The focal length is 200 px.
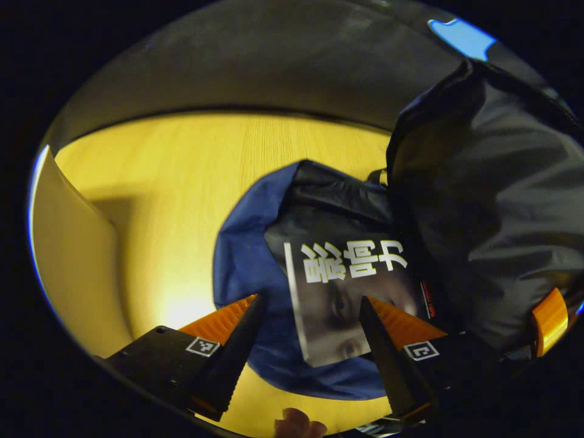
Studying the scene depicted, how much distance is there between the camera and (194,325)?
9.1 centimetres

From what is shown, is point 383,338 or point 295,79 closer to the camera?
point 383,338

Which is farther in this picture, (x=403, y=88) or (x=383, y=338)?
(x=403, y=88)

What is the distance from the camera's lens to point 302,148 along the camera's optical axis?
0.33 m

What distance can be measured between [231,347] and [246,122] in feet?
1.22

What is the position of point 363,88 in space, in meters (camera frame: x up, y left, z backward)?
(0.245, -0.108, -0.235)

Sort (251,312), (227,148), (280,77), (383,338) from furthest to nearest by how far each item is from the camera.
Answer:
(227,148) > (280,77) > (251,312) > (383,338)

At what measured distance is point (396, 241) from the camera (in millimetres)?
213

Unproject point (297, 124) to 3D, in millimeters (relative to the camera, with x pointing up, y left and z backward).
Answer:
(209, -5, -339)

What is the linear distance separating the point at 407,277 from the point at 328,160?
0.824 ft

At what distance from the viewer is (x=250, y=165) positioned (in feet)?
0.97

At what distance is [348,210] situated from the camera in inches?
8.58

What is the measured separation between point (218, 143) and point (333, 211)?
234 millimetres

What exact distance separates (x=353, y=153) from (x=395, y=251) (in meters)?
0.24

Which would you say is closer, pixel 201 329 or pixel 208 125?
pixel 201 329

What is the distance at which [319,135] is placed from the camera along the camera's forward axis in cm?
34.5

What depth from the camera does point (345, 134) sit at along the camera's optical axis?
0.36m

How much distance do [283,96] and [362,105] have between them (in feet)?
0.47

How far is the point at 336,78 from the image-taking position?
21.4 centimetres

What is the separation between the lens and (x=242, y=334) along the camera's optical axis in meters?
0.10

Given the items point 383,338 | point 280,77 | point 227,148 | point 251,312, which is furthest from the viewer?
point 227,148

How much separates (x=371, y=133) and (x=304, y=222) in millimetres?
331

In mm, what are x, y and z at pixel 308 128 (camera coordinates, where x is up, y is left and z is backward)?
(202, -28, -344)
